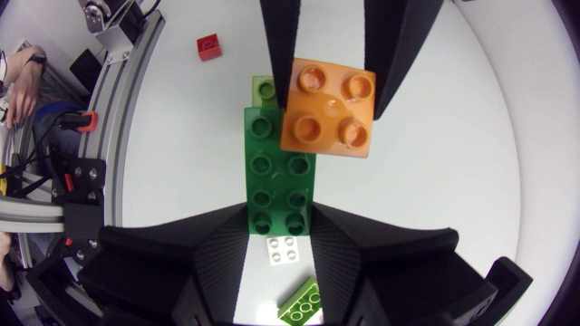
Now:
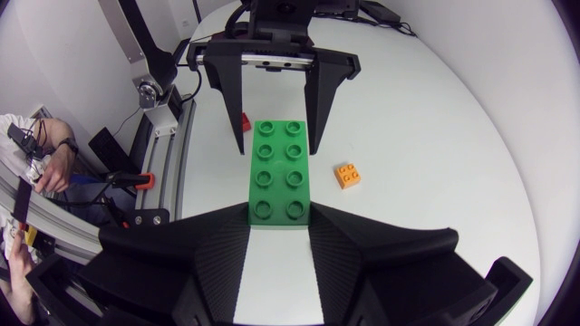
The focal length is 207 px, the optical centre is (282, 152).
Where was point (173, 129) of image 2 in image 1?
[126, 53]
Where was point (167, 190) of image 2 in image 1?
[106, 135]
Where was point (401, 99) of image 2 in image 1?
[426, 59]
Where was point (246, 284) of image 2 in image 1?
hidden
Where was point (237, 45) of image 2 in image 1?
out of view
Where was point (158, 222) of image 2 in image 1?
[94, 175]
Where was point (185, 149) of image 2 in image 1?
[138, 78]
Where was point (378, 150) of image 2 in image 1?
[385, 116]
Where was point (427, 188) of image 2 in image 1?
[431, 184]
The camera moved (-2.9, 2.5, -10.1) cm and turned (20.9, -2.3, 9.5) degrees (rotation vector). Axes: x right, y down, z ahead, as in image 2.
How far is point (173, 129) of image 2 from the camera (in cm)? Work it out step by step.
Match in image 1: (126, 53)
Lens distortion: too large to triangulate
Depth by eye ≈ 36.3 cm
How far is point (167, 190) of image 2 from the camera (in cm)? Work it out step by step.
Match in image 1: (106, 135)
Lens distortion: too large to triangulate
Depth by eye ≈ 29.5 cm
